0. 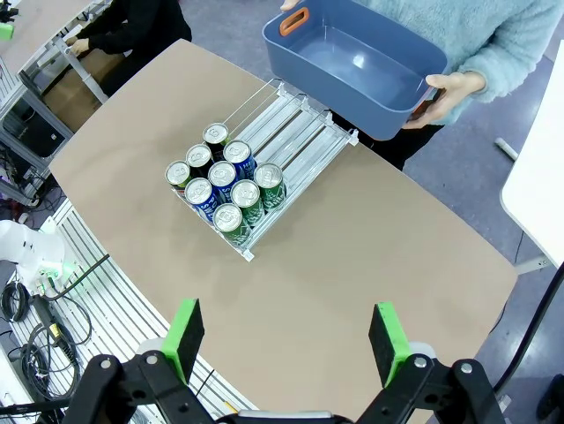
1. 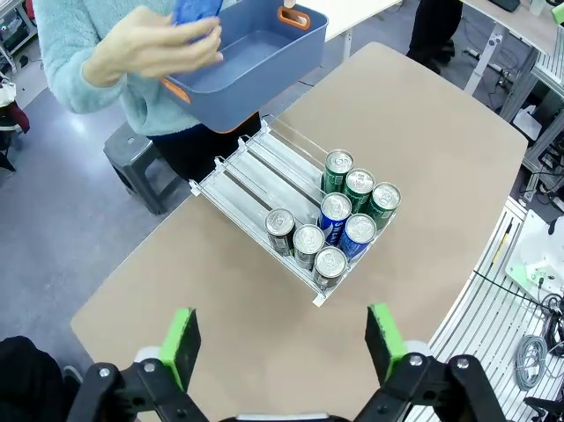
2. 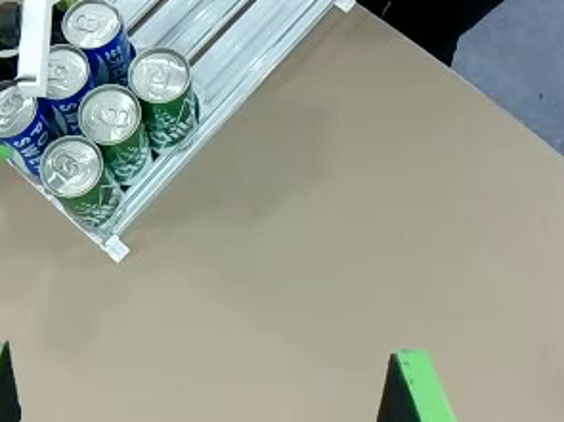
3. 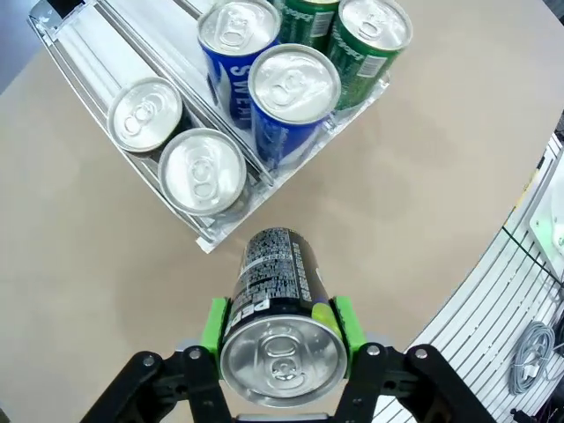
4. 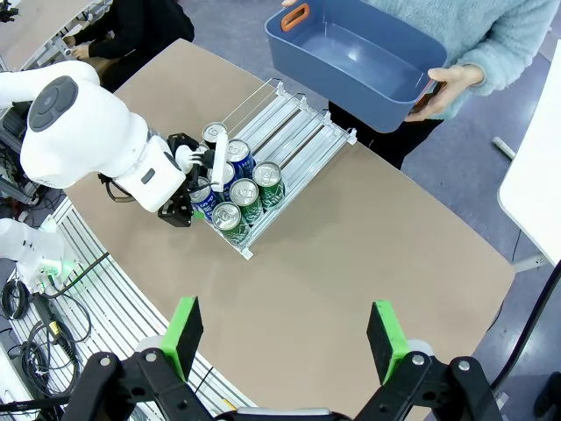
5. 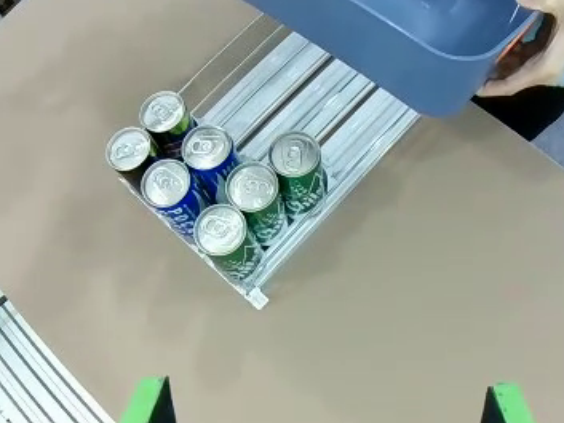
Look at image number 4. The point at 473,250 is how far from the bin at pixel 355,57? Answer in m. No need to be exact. 0.49
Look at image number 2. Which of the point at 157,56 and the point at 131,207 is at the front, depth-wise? point at 157,56
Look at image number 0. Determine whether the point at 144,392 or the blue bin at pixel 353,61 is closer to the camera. point at 144,392
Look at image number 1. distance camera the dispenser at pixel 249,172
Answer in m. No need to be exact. 0.71
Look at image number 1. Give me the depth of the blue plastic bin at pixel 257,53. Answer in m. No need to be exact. 0.58
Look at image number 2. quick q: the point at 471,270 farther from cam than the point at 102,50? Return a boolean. True
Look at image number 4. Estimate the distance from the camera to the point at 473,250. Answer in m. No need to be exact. 0.63
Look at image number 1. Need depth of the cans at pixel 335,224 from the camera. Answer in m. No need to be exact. 0.53
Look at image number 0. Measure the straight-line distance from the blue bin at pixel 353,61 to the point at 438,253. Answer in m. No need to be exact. 0.44
